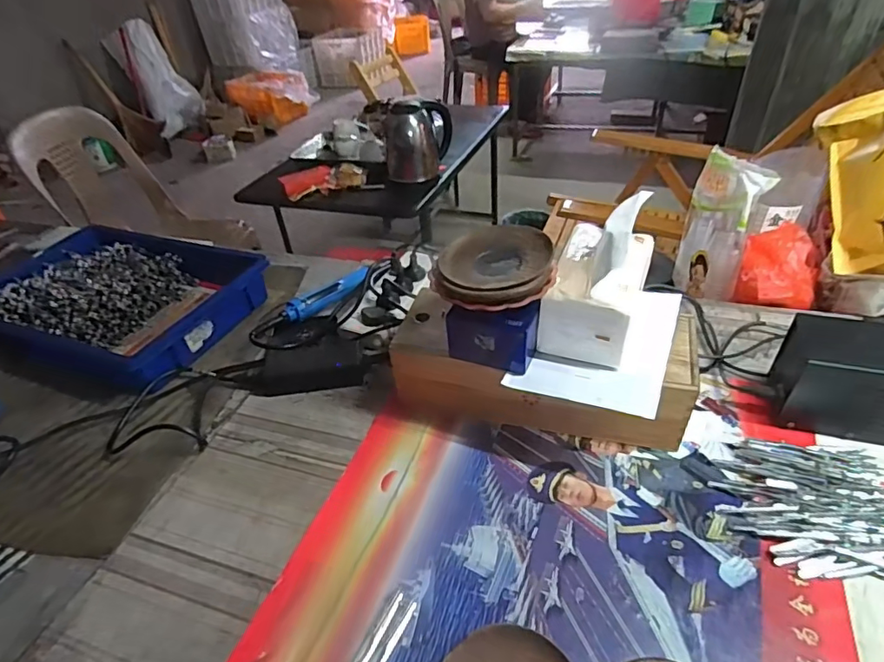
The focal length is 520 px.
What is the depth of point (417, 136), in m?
1.383
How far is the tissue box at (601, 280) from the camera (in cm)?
56.3
